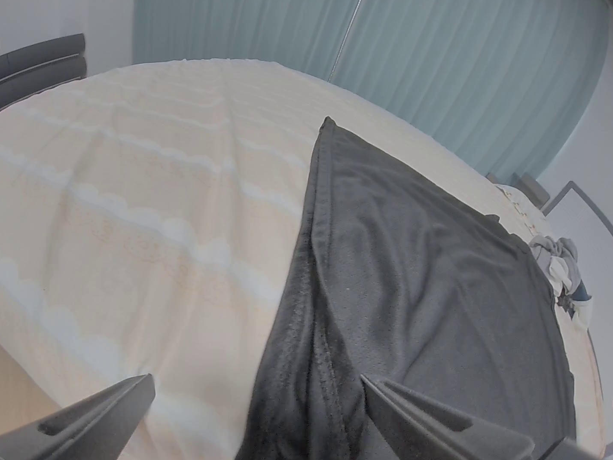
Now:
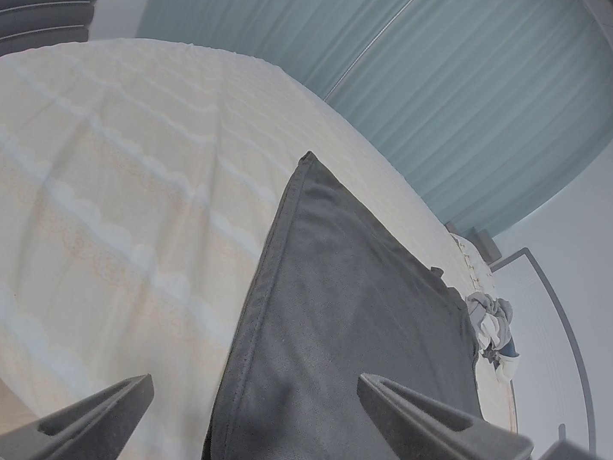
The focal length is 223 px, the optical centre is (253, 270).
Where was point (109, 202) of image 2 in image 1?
[134, 190]
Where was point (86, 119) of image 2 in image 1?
[101, 132]
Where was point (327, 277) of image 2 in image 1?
[380, 228]
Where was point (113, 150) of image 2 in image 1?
[131, 150]
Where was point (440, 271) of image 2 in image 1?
[496, 217]
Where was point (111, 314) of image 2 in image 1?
[146, 291]
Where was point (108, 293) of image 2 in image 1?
[142, 271]
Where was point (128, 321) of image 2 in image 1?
[166, 296]
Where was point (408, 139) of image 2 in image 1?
[423, 98]
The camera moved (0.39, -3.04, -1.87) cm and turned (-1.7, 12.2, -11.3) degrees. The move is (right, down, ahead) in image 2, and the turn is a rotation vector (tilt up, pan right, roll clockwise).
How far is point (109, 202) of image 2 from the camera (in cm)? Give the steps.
Same point in image 1: (134, 190)
Lens distortion: too large to triangulate
Estimated depth: about 13.8 cm
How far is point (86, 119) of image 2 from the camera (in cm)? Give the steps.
Same point in image 1: (101, 132)
Lens distortion: too large to triangulate
Estimated depth: about 15.6 cm
